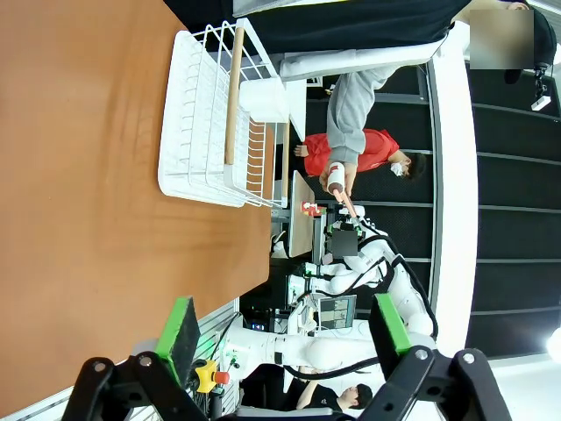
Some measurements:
<question>Compute the depth of the point at (x=466, y=237) in camera coordinates. Report lengths in millimetres.</question>
<answer>2617</answer>
<question>Depth to the point at (x=210, y=321), please. Report lengths in millimetres.</question>
<answer>823</answer>
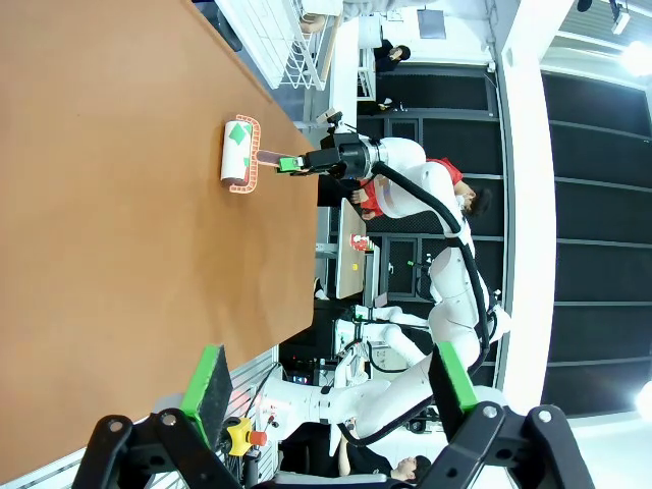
<question>Compute the depth of the point at (x=128, y=208) in camera coordinates. Report lengths in millimetres.</question>
<answer>379</answer>
<question>Depth to the point at (x=604, y=465), please. Report lengths in millimetres.</question>
<answer>2025</answer>
